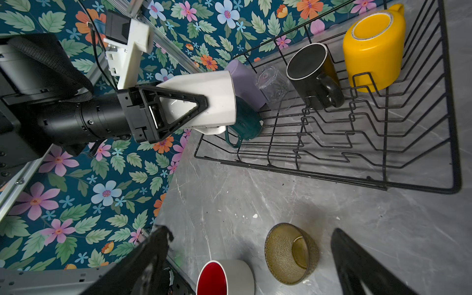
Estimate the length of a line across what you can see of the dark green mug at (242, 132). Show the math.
Actual size ≈ 11.4 cm
Edge pixels: (238, 147), (250, 107)
Size in the image = √((250 - 238)² + (147 - 107)²) = 42 px
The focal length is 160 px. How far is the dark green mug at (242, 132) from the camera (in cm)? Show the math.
Distance = focal length × actual size / size in the image = 160 × 11.4 / 42 = 43.4 cm
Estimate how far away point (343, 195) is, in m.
0.295
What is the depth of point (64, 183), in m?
0.548
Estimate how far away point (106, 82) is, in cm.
62.8
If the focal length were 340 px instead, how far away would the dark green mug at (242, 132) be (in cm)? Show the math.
Distance = focal length × actual size / size in the image = 340 × 11.4 / 42 = 92.3 cm
